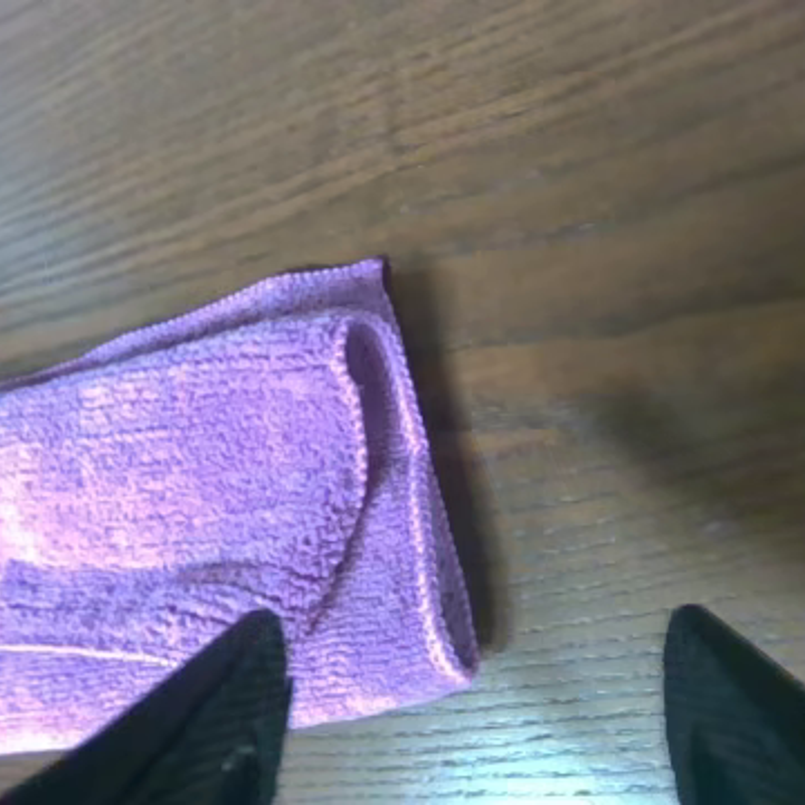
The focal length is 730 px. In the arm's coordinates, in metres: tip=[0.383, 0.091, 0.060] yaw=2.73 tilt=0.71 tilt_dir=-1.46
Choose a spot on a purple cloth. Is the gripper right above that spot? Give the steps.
Purple cloth: pixel (21, 537)
Where the gripper would land: (594, 610)
Error right in the picture ≈ -0.160 m
Error up in the picture ≈ 0.014 m
Picture right, in the arm's axes = (cos(yaw), sin(yaw)) = (cos(2.73), sin(2.73)) = (-0.916, 0.400)
Picture up, in the arm's axes = (-sin(yaw), cos(yaw)) = (-0.400, -0.916)
Move = error right * picture right + error up * picture up = -0.160 * (-0.916, 0.400) + 0.014 * (-0.400, -0.916) = (0.141, -0.077) m
New position = tip + move = (0.383, 0.091) + (0.141, -0.077) = (0.524, 0.014) m
Distance to move = sqrt(0.141^2 + (-0.077)^2) = 0.161 m
Lined up (within 0.02 m)? 0.161 >= 0.02, so no
